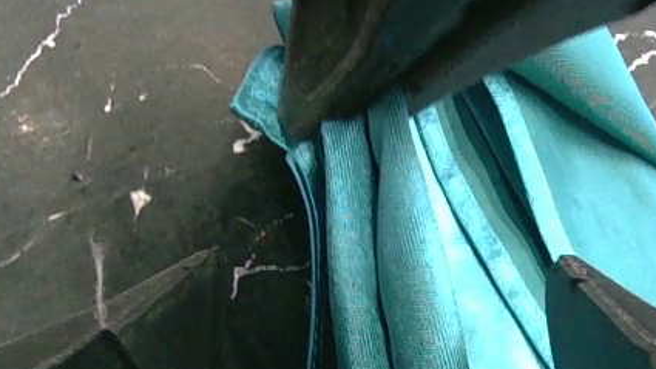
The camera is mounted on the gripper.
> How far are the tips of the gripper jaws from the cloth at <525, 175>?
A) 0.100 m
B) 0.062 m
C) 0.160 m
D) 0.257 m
B
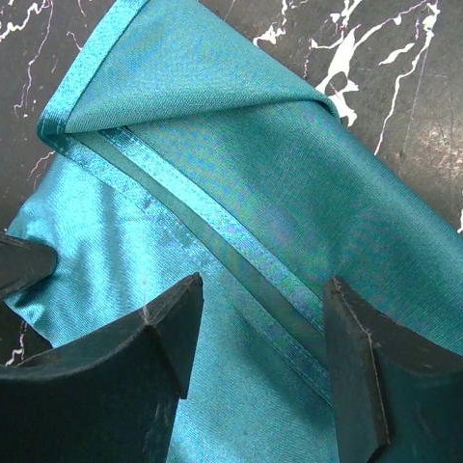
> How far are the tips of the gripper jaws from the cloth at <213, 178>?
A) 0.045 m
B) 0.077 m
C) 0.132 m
A
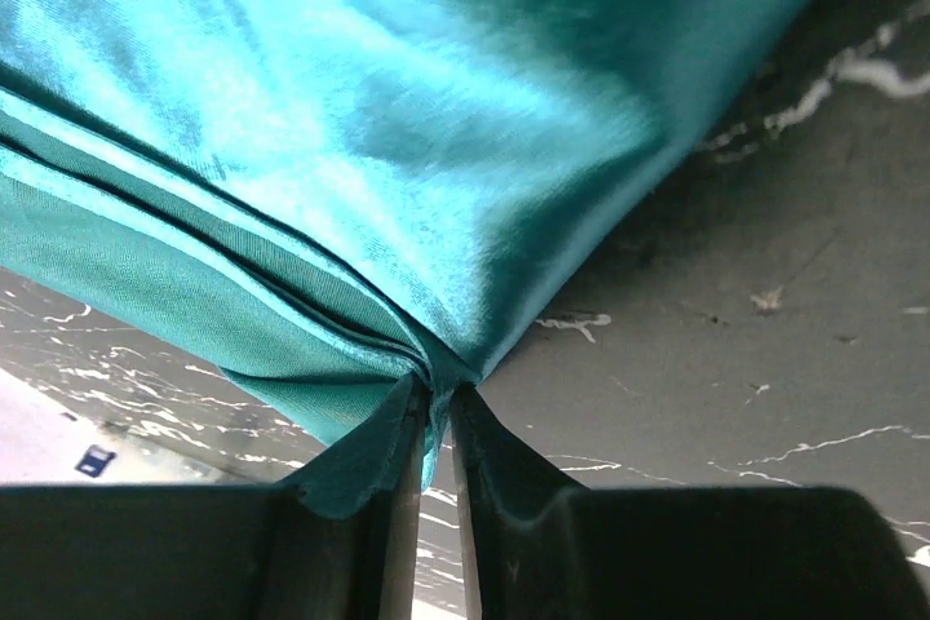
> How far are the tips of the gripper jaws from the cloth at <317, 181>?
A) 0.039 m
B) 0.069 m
B
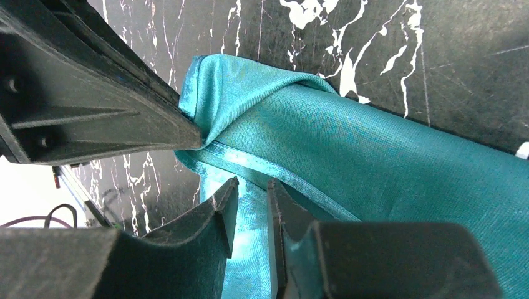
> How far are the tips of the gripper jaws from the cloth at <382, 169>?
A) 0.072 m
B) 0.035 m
A
